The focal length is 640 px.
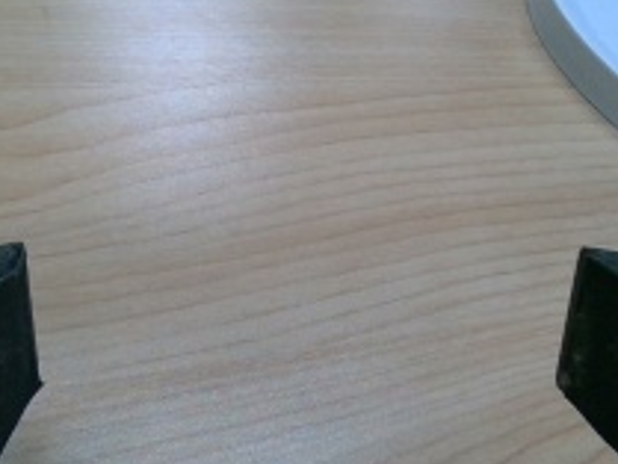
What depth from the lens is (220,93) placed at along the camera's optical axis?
0.180 m

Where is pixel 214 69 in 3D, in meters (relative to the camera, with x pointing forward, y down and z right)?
(0.186, -0.047, -0.028)

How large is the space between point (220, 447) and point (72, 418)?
2.7 centimetres

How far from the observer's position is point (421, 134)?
19.1 centimetres

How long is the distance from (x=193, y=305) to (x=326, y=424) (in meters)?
0.036

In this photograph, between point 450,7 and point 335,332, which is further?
point 450,7

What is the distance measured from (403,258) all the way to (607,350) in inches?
2.85

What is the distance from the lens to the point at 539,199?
18.5 centimetres

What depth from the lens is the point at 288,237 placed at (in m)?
0.151

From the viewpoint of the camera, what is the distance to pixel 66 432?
0.352ft

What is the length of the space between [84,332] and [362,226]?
72 millimetres

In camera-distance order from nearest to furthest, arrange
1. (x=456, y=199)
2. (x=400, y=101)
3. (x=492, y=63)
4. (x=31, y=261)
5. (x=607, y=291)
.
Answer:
(x=607, y=291)
(x=31, y=261)
(x=456, y=199)
(x=400, y=101)
(x=492, y=63)

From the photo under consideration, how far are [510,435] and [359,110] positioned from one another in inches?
3.91

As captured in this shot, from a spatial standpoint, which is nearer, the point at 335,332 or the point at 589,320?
the point at 589,320

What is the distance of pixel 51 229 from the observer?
13.5cm

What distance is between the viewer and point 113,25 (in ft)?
0.616

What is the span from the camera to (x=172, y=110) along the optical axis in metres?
0.170

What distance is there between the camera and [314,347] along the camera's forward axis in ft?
0.436

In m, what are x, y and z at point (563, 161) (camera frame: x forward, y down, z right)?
(0.200, -0.021, 0.074)

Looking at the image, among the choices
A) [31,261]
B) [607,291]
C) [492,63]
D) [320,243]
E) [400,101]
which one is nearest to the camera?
[607,291]

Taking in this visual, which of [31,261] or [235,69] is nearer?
[31,261]

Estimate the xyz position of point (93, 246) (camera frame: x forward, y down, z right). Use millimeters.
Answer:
(135, 3, -47)
